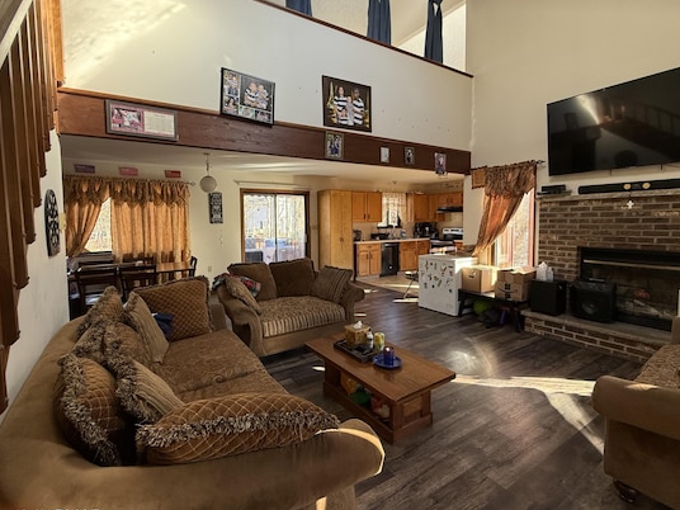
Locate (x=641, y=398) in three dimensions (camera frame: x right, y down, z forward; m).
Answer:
(1.32, 0.62, 1.57)

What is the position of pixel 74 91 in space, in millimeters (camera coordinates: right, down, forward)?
(-2020, -1241, 2411)

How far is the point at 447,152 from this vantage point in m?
4.81

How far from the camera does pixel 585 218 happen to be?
3.92 m

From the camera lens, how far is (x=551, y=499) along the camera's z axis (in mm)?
1769

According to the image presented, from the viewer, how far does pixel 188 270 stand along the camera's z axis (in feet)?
15.9

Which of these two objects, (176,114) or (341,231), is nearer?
(176,114)

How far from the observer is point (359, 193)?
7.38 meters

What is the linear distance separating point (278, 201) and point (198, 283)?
422 cm

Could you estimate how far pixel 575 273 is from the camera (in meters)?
4.08

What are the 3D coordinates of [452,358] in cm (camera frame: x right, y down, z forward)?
(108, 99, 338)

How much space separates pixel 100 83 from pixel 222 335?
87.6 inches

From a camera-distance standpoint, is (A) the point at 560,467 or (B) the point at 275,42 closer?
(A) the point at 560,467

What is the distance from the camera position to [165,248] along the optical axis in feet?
17.9

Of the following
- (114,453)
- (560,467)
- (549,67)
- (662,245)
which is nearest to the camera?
(114,453)

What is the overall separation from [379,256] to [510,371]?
479 cm

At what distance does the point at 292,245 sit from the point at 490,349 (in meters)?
4.56

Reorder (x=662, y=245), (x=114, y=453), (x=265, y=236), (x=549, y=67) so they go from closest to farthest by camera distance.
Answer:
1. (x=114, y=453)
2. (x=662, y=245)
3. (x=549, y=67)
4. (x=265, y=236)

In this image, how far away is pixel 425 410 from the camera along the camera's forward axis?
2.31 m

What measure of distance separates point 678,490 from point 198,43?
421cm

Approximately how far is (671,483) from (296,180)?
6.36 metres

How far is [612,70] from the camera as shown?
144 inches

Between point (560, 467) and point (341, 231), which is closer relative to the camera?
point (560, 467)
